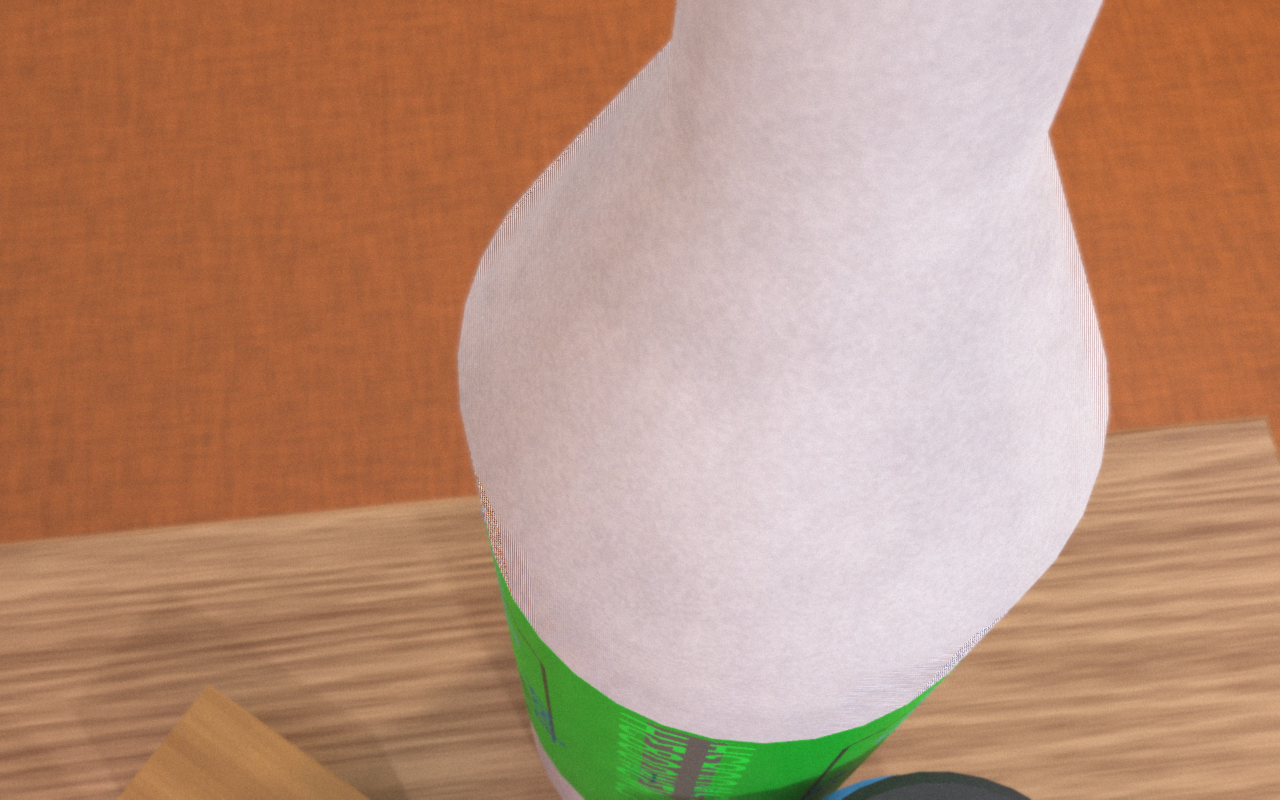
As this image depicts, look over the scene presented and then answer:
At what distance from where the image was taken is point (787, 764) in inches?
8.11

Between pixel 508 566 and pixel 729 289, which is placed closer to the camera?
pixel 729 289

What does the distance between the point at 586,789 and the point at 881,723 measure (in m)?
0.10

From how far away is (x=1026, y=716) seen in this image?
34.2 cm

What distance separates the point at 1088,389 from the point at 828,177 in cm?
6.0

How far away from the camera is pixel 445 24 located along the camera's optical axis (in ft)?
4.89

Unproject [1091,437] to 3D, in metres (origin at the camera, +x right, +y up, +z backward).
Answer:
(0.049, -0.004, -0.160)

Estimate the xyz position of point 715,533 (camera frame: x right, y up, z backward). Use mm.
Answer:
(7, -13, -142)

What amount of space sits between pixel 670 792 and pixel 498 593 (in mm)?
122

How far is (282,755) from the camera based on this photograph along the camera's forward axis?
31.0 cm

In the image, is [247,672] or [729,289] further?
[247,672]

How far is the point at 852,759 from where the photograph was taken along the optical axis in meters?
0.23

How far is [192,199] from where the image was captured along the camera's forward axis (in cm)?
140.3

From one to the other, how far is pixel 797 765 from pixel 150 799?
162mm

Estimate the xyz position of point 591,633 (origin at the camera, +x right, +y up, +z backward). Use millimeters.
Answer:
(-5, -26, -166)

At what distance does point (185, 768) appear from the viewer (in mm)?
309

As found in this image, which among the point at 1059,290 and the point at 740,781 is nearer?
the point at 1059,290

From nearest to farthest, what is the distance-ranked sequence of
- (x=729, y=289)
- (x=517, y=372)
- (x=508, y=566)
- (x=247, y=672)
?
1. (x=729, y=289)
2. (x=517, y=372)
3. (x=508, y=566)
4. (x=247, y=672)

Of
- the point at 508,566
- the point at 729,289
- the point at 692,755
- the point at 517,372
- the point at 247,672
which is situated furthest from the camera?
the point at 247,672

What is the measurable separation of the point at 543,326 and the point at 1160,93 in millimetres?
1469

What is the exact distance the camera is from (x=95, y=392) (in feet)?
4.33

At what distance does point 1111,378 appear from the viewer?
53.23 inches

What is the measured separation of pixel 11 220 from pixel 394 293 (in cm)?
37.4
